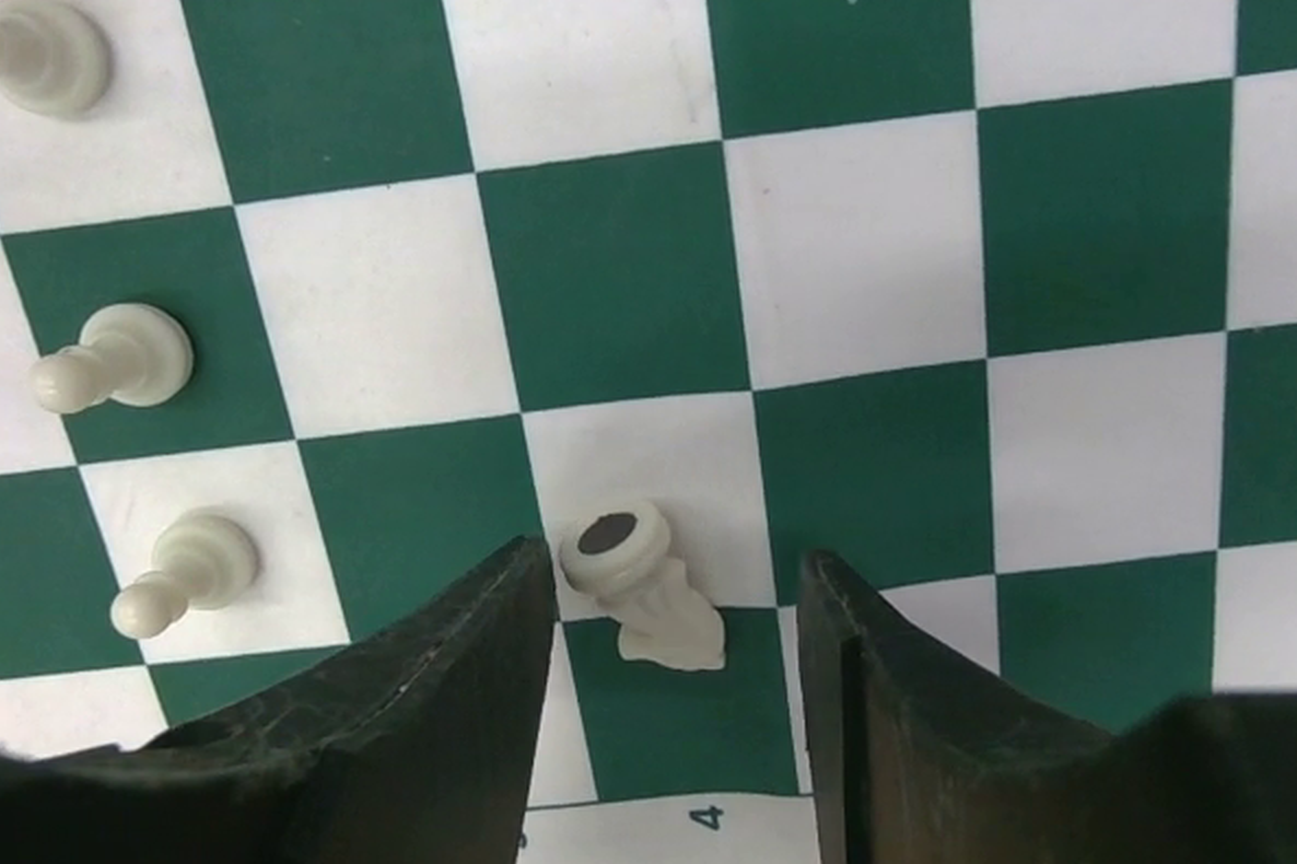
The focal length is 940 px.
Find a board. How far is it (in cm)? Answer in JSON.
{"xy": [1055, 265], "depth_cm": 14.2}
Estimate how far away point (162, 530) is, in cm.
15.6
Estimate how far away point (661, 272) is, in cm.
14.2
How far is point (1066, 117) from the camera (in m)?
0.135
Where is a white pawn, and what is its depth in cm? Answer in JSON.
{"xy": [25, 47], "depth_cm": 12.4}
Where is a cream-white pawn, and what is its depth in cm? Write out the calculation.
Position in the image: (127, 364)
Opposite edges: (36, 365), (190, 349)
Apparent size = √((190 − 36)² + (365 − 349)²) = 155 px
Physical size ≈ 2.2 cm
Depth = focal length × physical size / apparent size = 940 × 2.2 / 155 = 13.3 cm
